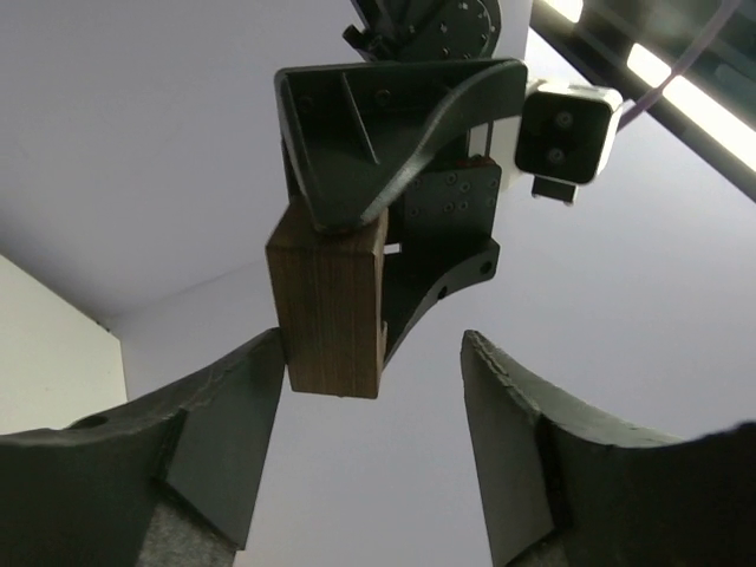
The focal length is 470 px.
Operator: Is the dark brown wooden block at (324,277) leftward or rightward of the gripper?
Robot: Left.
